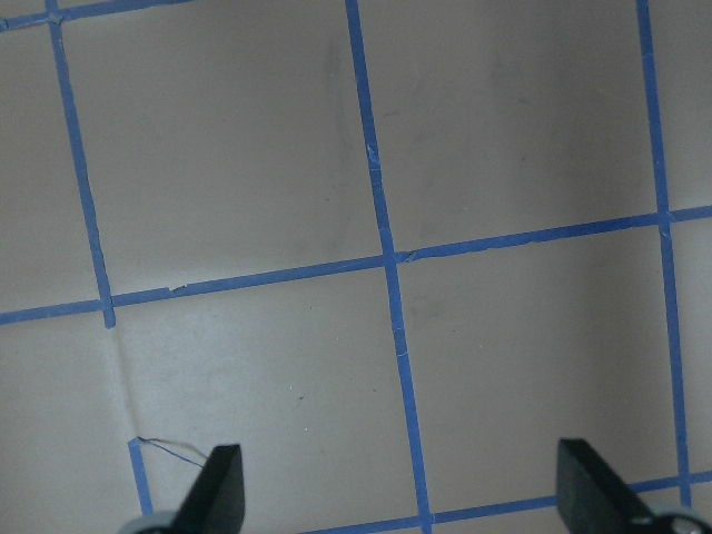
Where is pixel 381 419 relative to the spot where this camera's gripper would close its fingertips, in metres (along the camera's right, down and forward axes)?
(0.008, 0.079, 0.301)

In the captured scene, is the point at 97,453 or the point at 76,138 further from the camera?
the point at 97,453

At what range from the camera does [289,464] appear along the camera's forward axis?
464 mm

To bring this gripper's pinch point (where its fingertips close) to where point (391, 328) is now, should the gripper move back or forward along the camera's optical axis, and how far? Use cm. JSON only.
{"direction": "forward", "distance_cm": 29.2}

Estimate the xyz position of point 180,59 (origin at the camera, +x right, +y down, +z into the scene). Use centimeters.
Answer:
(-14.6, -17.1, 42.5)

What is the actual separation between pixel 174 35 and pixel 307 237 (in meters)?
0.198

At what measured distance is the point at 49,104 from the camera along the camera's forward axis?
16.83 inches

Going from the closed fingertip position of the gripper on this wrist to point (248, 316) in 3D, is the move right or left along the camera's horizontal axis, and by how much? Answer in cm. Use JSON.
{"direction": "left", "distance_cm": 10.7}

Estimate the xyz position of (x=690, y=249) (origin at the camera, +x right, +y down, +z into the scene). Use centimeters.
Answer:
(28.9, -1.5, 44.8)

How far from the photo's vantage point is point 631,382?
0.461 meters

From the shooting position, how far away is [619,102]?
43.4 centimetres

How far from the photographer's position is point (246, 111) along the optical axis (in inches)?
16.96

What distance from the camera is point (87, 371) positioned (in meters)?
0.452

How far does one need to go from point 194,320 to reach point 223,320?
0.98 inches

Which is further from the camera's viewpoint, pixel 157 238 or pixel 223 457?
pixel 157 238

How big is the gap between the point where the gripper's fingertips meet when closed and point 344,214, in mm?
300

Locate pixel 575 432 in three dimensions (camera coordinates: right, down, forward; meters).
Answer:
(0.195, 0.149, 0.465)

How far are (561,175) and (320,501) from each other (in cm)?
35.7

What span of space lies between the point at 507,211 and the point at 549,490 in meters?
0.256

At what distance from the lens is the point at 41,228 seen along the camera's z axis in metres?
0.438

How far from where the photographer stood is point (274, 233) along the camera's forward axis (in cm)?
44.2

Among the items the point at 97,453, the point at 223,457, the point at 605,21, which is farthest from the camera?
the point at 97,453

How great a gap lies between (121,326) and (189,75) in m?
0.221

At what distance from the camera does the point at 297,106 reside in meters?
0.431

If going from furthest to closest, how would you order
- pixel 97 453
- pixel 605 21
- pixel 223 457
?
pixel 97 453 → pixel 605 21 → pixel 223 457

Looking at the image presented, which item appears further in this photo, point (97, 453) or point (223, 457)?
point (97, 453)

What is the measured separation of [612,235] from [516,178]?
0.319 ft
